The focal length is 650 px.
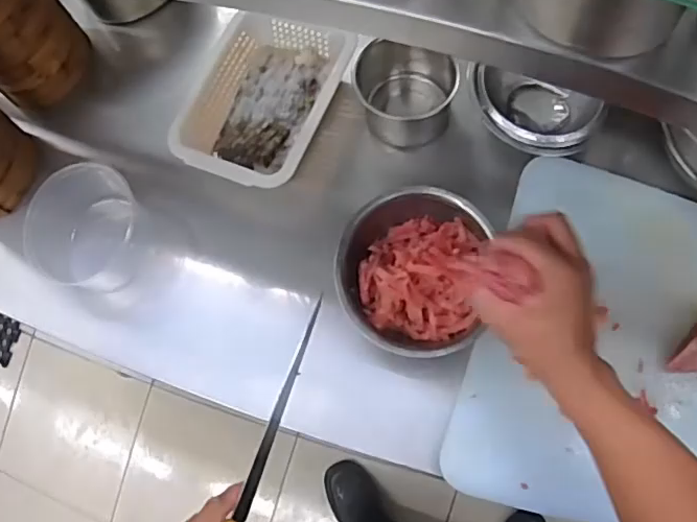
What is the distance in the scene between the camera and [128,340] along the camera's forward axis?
0.75 m

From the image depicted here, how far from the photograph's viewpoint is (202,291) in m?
0.74

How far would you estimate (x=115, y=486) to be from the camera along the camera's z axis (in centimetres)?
148.8

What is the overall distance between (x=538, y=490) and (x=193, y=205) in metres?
0.53

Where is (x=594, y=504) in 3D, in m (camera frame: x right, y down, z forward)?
(0.256, 0.255, 0.605)

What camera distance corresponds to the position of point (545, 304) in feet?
1.58

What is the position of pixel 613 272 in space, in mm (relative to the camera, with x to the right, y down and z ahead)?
(294, 13, 673)

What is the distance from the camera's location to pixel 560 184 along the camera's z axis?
697mm

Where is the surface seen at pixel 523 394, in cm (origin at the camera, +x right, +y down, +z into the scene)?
(17.9, 13.7, 63.4)

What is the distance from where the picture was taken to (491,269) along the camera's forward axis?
0.50 m

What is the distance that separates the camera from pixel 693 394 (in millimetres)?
632

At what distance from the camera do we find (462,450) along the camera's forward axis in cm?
64.3

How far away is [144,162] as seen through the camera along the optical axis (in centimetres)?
81.4
